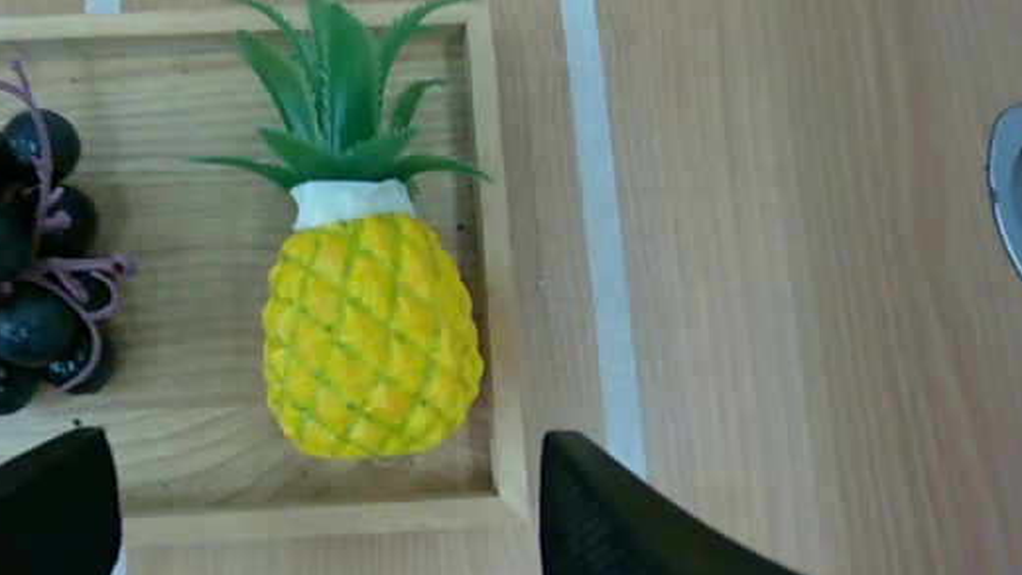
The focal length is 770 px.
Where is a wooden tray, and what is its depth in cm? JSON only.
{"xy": [158, 91], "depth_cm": 24.9}
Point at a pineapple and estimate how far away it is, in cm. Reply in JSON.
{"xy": [373, 339], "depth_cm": 18.2}
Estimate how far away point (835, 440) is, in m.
0.25
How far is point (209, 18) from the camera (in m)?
0.24
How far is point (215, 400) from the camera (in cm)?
23.6
